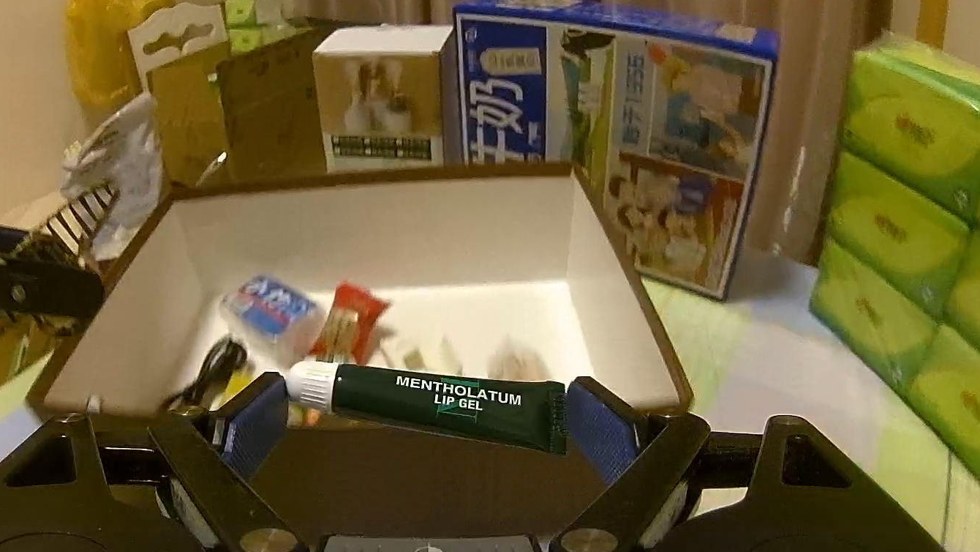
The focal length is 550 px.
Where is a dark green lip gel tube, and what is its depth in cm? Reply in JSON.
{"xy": [504, 412], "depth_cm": 13.2}
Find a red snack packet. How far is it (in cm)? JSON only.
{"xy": [346, 333], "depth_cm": 40.4}
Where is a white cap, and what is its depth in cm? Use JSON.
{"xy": [309, 379], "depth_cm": 13.5}
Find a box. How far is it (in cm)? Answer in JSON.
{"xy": [658, 105], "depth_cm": 38.8}
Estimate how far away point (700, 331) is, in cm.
41.1
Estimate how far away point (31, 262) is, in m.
0.150
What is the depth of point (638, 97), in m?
0.396
